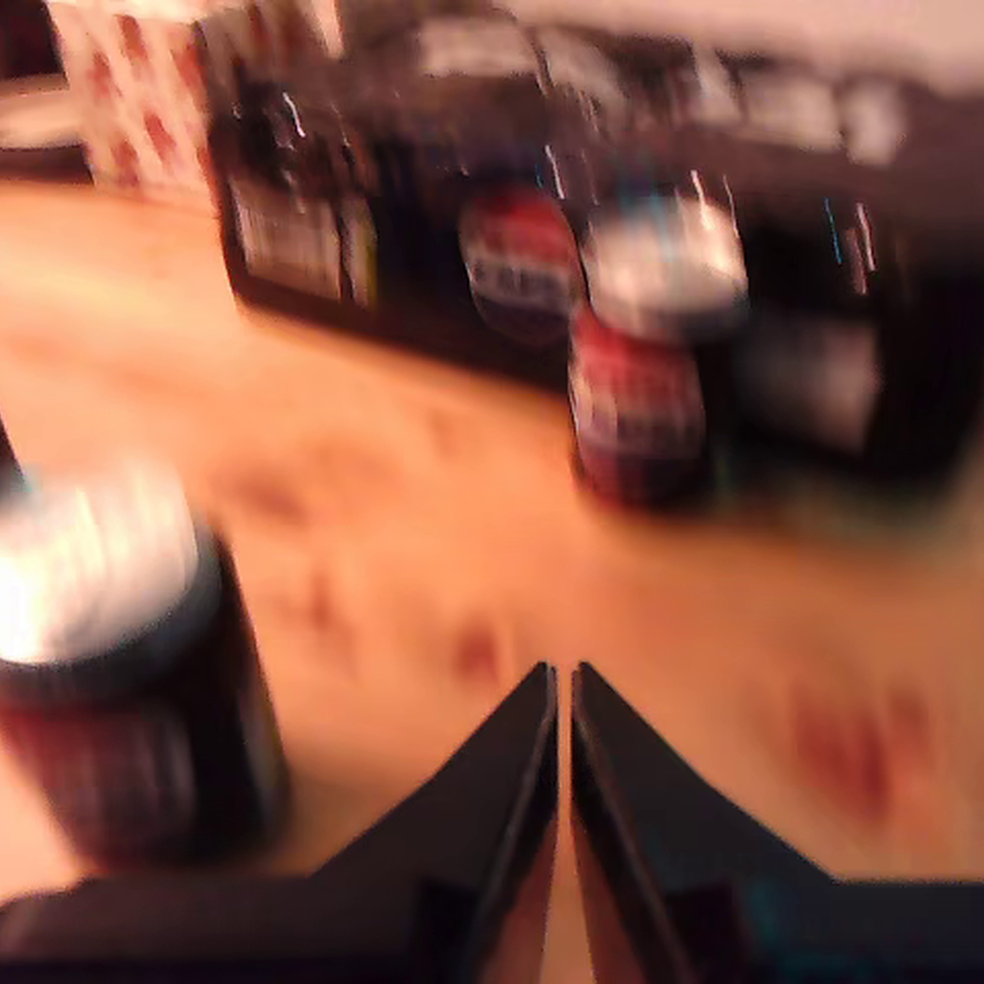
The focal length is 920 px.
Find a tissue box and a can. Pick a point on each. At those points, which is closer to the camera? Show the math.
Tissue box: pixel (132, 60), depth: about 57.8 cm
Can: pixel (91, 605), depth: about 19.7 cm
Depths: 19.7 < 57.8
Closer: can
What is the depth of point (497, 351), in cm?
44.6
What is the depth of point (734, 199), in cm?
37.4
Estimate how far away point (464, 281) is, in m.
0.434
